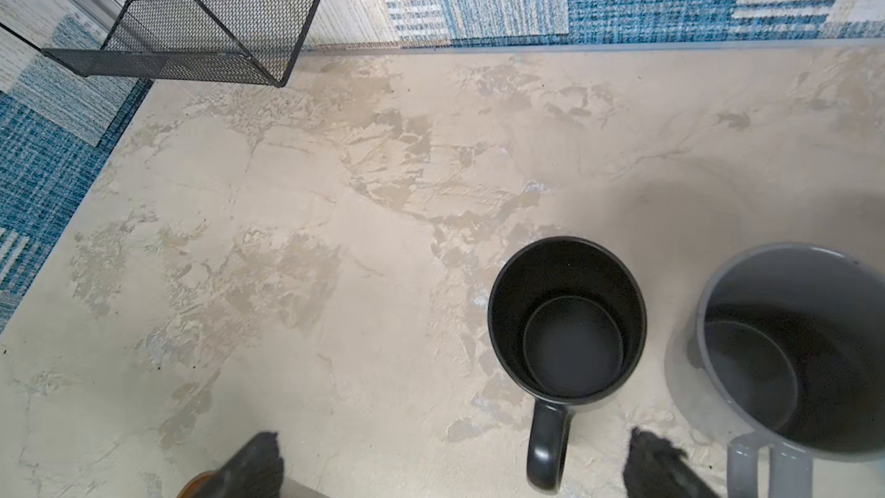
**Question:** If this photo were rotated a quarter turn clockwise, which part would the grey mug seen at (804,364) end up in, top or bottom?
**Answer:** bottom

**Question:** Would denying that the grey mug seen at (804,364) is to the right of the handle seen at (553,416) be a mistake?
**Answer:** yes

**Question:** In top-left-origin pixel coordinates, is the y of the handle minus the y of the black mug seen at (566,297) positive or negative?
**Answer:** positive

